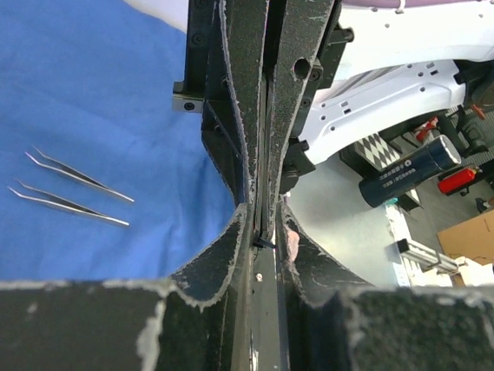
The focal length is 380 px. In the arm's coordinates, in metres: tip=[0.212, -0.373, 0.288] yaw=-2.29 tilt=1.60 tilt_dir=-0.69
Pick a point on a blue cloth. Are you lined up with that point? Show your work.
Blue cloth: at (36, 64)
Where the gripper would land, going straight down: (56, 356)
Offset right in the picture ≈ -0.127 m
Offset up in the picture ≈ 0.288 m
Picture right, in the arm's axes = (cos(yaw), sin(yaw)) = (cos(-2.29), sin(-2.29)) = (-0.659, -0.752)
Picture up, in the arm's axes = (-sin(yaw), cos(yaw)) = (0.752, -0.659)
Move = offset right × picture right + offset up × picture up = -0.127 × (-0.659, -0.752) + 0.288 × (0.752, -0.659) = (0.300, -0.094) m
Target = tip + move = (0.212, -0.373) + (0.300, -0.094) = (0.512, -0.467) m
Length of the move = √(0.300² + (-0.094)²) = 0.314 m
Lined up (within 0.02 m)? 0.314 ≥ 0.02, so no
